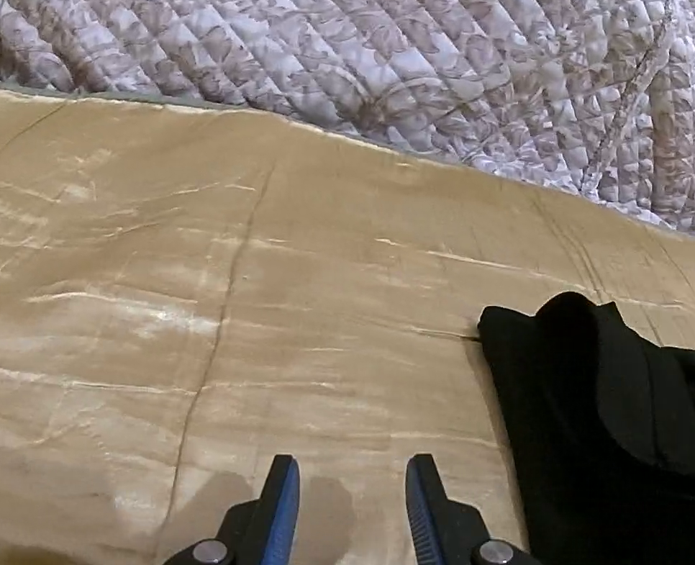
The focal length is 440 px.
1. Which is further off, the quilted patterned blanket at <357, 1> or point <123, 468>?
My answer is the quilted patterned blanket at <357, 1>.
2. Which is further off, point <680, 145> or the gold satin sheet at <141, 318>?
My answer is point <680, 145>.
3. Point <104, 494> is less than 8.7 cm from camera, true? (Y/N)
N
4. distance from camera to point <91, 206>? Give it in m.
0.252 m.
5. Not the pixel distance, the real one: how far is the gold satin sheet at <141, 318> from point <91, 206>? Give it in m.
Approximately 0.118 m.
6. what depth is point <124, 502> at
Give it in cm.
Roughly 12.2 cm.
